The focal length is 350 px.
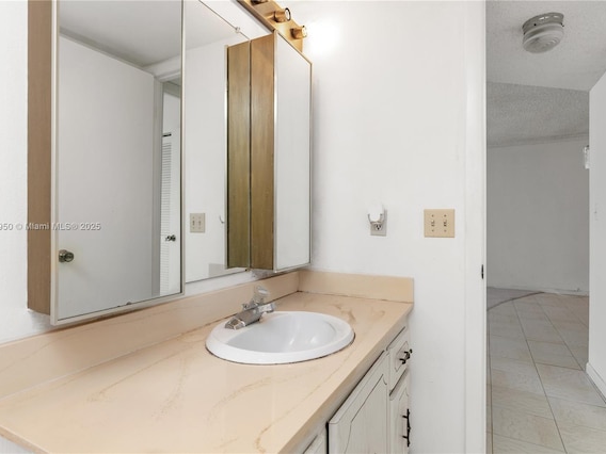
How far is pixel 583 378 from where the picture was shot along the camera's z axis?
8.33 ft

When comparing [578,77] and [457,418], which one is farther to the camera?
[578,77]

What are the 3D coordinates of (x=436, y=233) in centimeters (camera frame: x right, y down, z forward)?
(58, 3, 152)

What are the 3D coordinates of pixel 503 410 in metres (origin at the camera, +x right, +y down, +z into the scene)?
(1.21, 1.11, 2.13)

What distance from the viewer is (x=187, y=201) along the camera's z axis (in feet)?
3.94

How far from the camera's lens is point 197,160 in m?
1.26

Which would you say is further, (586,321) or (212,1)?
(586,321)

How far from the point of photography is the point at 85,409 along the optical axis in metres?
0.68

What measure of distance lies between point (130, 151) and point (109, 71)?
0.20 meters

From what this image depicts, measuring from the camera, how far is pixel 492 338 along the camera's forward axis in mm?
3420

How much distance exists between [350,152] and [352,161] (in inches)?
1.7

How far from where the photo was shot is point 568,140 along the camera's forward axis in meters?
5.52

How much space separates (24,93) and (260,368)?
0.83 metres

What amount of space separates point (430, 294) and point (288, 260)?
25.2 inches

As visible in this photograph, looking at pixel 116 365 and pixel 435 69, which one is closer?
pixel 116 365

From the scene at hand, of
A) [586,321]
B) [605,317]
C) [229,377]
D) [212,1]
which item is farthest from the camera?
[586,321]

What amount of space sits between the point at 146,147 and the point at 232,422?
0.74m

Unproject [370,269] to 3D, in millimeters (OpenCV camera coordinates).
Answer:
(319, 198, 1657)

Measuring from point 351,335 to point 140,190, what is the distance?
737mm

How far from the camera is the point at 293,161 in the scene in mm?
1590

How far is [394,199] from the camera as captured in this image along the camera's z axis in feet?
5.27

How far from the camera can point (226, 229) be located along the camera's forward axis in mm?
1414

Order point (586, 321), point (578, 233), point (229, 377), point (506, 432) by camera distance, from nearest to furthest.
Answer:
point (229, 377), point (506, 432), point (586, 321), point (578, 233)
